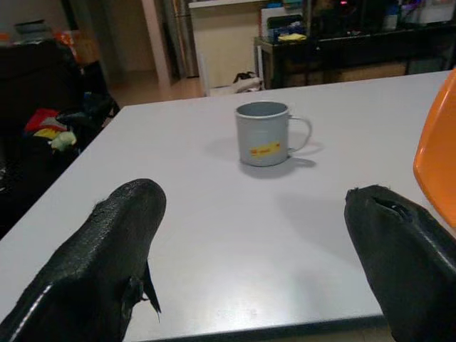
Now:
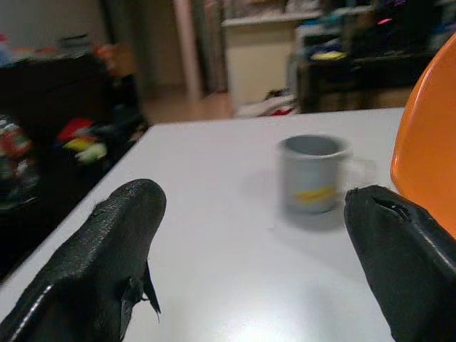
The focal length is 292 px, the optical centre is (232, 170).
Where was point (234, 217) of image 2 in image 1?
[202, 174]
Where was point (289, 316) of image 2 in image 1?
[247, 237]
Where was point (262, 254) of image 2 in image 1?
[226, 199]
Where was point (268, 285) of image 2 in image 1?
[230, 219]
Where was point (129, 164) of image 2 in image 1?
[104, 140]
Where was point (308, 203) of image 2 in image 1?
[264, 157]
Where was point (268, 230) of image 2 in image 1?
[232, 182]
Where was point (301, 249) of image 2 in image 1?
[258, 193]
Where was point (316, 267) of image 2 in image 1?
[270, 204]
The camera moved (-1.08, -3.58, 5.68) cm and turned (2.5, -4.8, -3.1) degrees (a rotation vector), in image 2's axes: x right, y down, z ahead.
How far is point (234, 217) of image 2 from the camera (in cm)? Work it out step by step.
Same point in image 1: (202, 174)
Lens distortion: small
Without the rotation = (202, 174) rotated by (-2.5, 4.8, 3.1) degrees = (226, 186)
Disparity in y = 186 - 217 = -31 px
Pixels from centre = 186 - 170 = 16 px
Depth = (focal length · move down - pixels from centre · move ahead) / disparity = (292 · (-3.58) - 16 · 5.68) / (-31) = (-1045.36 - 90.88) / (-31) = -1136.24 / (-31) = 36.7 cm
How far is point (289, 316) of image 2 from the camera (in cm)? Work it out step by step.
Same point in image 1: (247, 237)
Lens distortion: small
Without the rotation = (247, 237) rotated by (-2.5, 4.8, 3.1) degrees = (268, 253)
Disparity in y = 253 - 316 = -63 px
Pixels from centre = 253 - 170 = 83 px
Depth = (focal length · move down - pixels from centre · move ahead) / disparity = (292 · (-3.58) - 83 · 5.68) / (-63) = (-1045.36 - 471.44) / (-63) = -1516.8 / (-63) = 24.1 cm
